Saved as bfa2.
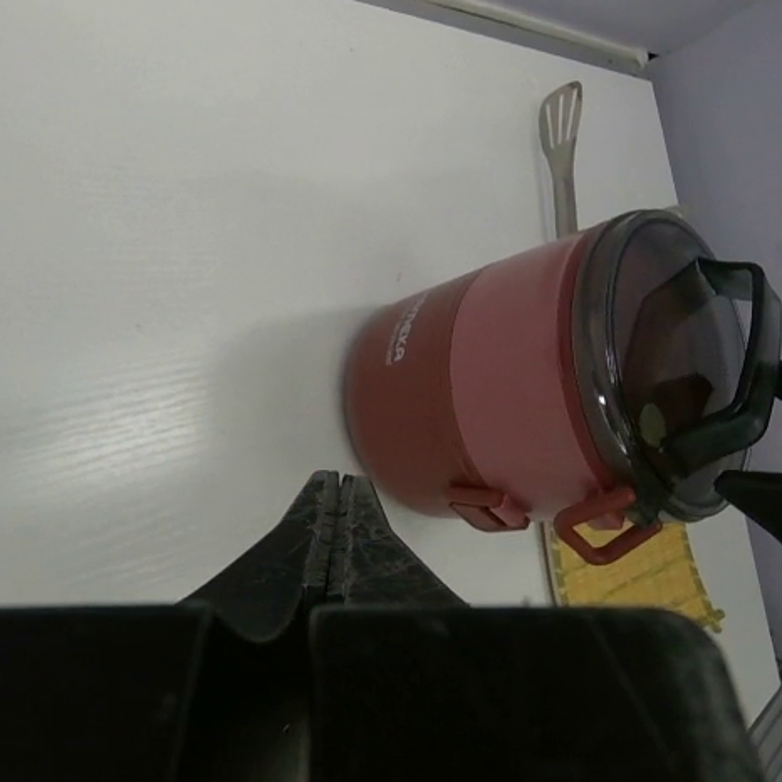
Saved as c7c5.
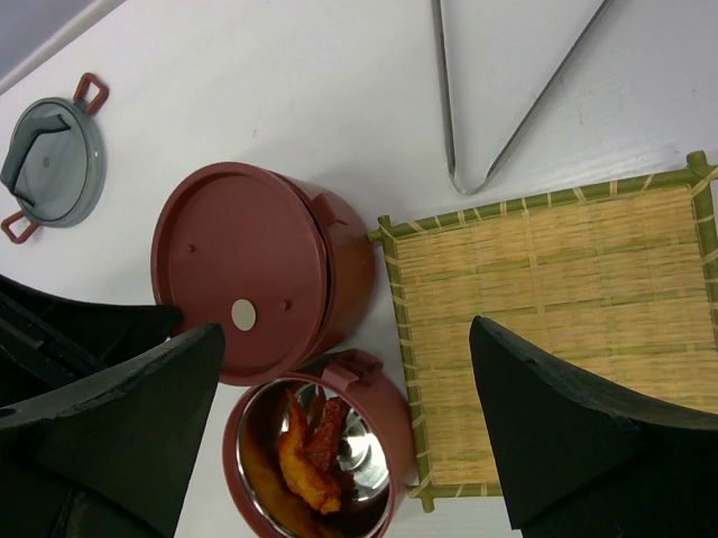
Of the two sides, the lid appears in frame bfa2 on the right.
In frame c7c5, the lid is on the left.
